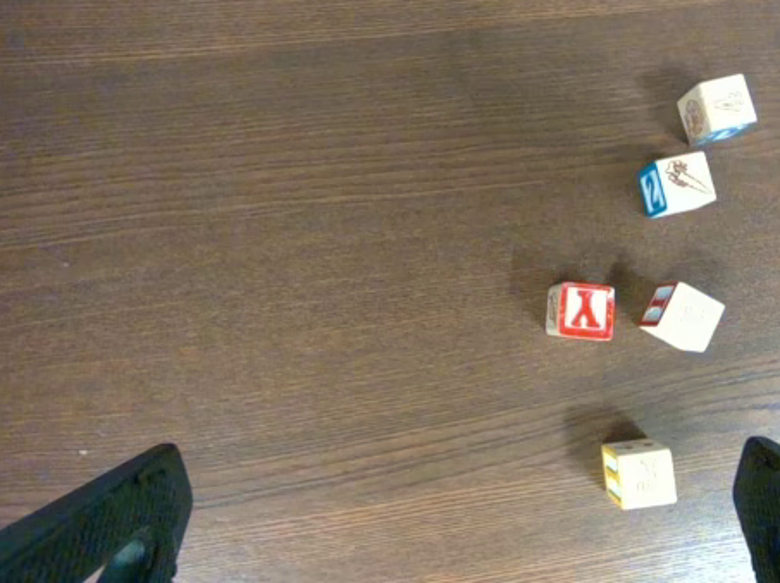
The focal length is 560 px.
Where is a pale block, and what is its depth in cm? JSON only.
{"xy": [680, 319], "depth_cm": 31.6}
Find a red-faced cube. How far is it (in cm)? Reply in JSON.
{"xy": [581, 301], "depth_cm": 31.3}
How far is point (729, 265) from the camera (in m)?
0.353
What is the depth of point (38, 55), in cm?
33.5
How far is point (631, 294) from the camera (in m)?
0.347
